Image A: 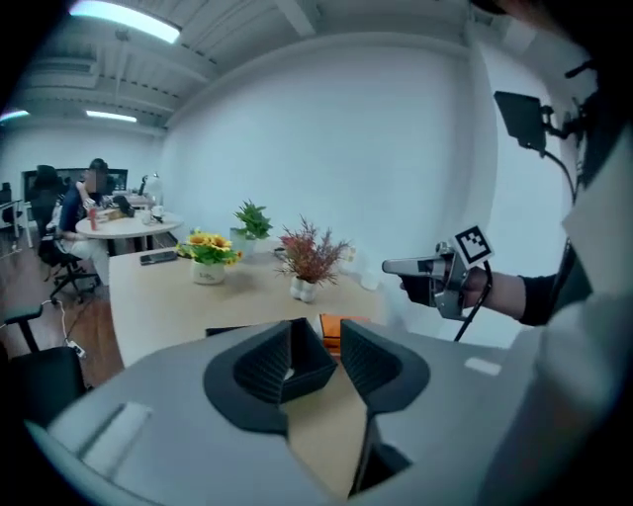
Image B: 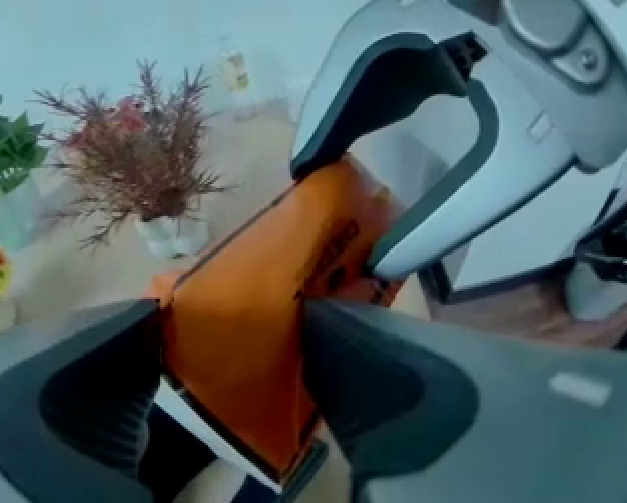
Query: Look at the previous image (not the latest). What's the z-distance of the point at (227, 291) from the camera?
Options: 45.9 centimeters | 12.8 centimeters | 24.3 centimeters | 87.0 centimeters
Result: 45.9 centimeters
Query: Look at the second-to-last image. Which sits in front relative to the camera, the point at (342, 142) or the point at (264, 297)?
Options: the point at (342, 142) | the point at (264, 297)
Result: the point at (264, 297)
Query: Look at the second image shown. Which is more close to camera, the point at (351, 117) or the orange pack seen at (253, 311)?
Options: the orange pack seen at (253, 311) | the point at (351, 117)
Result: the orange pack seen at (253, 311)
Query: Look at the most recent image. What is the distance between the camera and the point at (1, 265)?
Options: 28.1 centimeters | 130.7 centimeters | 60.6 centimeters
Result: 28.1 centimeters
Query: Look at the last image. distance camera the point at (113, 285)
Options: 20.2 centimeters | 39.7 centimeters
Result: 39.7 centimeters
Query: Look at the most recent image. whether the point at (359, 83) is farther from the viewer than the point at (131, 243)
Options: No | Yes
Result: No
